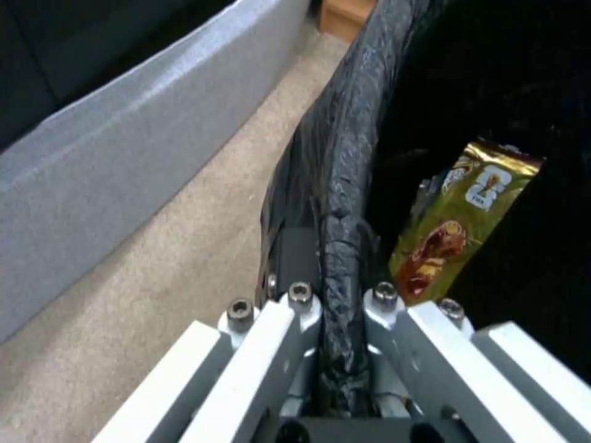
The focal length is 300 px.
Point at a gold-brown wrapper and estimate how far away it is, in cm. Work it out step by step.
Pixel: (489, 176)
Opposite edges: (433, 202), (484, 241)
Size in the image = √((484 - 433)² + (241 - 202)²) = 64 px
Physical size ≈ 4.8 cm
Depth = focal length × physical size / size in the image = 300 × 4.8 / 64 = 22.5 cm
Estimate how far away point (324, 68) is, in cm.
79.0
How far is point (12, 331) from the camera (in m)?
0.40
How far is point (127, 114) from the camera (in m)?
0.39
